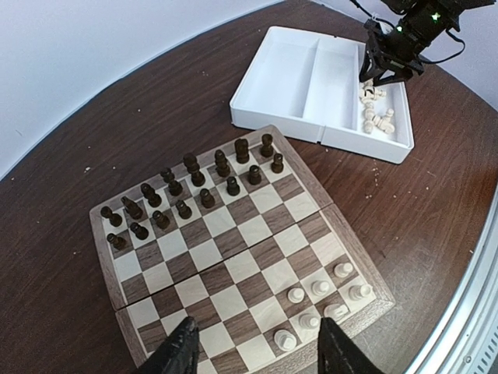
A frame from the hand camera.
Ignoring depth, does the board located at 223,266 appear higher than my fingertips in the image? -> yes
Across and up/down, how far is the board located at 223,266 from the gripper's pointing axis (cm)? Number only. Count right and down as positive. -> (-3.8, 9.7)
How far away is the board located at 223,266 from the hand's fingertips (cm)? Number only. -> 18.7
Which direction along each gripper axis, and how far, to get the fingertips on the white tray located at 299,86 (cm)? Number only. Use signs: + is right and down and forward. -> (7.1, -8.3, 41.1)
